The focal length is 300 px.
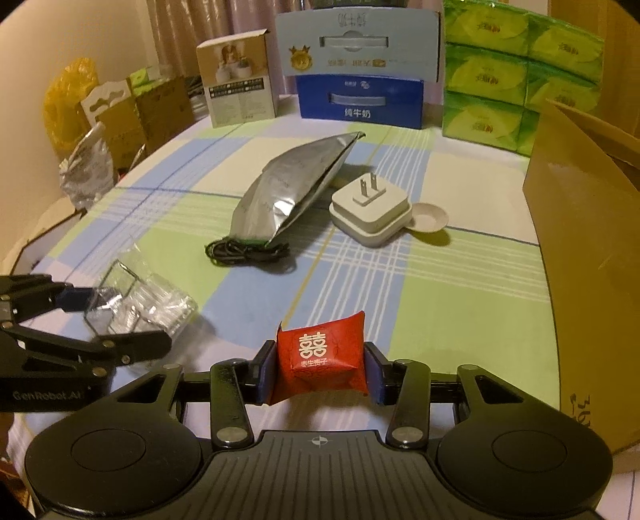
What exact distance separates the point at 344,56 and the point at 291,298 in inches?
16.21

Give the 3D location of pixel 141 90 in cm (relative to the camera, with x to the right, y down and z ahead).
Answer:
(-84.9, -88.6, 102.9)

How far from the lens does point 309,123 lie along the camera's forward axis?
483mm

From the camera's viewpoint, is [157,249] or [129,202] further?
[129,202]

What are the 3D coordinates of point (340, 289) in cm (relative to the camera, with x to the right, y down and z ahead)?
(1.6, 1.0, 22.9)

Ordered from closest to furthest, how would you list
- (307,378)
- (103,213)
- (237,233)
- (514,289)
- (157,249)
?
(307,378) → (514,289) → (237,233) → (157,249) → (103,213)

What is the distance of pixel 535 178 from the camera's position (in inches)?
10.12

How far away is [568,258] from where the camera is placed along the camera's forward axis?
0.561 ft

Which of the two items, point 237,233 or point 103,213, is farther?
point 103,213

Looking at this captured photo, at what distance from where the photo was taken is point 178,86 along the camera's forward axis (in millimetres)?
1049

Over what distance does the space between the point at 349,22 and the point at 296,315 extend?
1.459 feet

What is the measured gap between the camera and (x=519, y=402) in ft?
0.21

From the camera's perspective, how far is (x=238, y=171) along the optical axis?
1.257ft

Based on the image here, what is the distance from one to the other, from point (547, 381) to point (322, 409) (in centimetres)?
15.6

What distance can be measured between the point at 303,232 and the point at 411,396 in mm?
224

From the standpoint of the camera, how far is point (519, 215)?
10.79 inches

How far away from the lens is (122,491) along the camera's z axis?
0.03 meters
